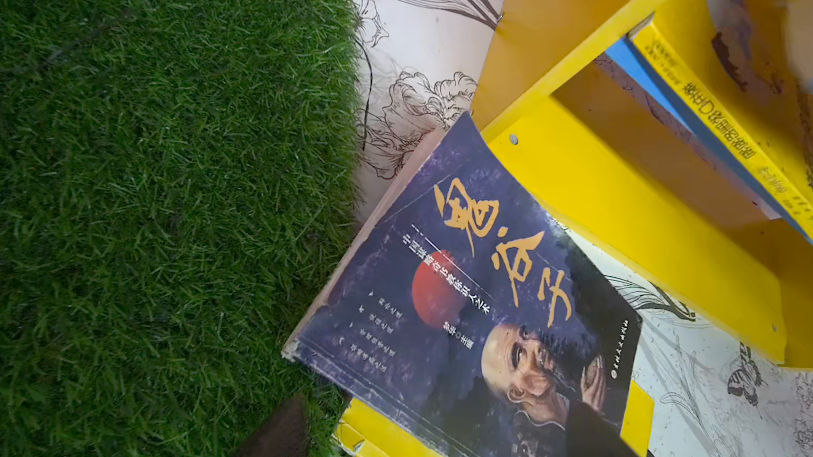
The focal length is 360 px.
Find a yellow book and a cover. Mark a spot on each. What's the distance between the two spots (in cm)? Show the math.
Yellow book: pixel (711, 38), depth ~ 19.4 cm
Cover: pixel (473, 326), depth ~ 20.2 cm
Offset across the image ~ 19.7 cm
Depth offset = 20.2 - 19.4 = 0.8 cm
Distance = sqrt(offset across the image**2 + depth offset**2) = sqrt(19.7**2 + 0.8**2) = 19.7 cm
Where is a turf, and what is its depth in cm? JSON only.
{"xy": [151, 94], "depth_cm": 18.0}
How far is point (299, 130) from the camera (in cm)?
20.1
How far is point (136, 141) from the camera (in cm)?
17.3
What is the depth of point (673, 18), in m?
0.177
